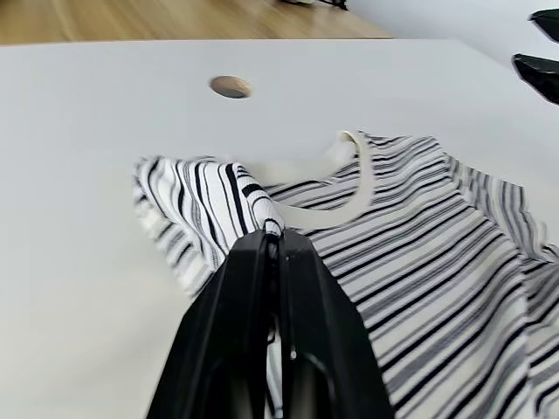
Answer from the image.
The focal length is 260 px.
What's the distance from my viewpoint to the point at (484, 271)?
The camera is 208 mm from the point at (484, 271).
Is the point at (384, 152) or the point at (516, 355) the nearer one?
The point at (516, 355) is nearer the lens.
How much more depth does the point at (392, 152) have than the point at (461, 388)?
Roughly 122 mm farther from the camera.
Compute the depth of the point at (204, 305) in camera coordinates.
Somewhere near 61 mm.
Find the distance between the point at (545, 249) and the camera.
Estimated at 248 mm.
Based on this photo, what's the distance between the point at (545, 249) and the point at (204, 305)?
326 mm
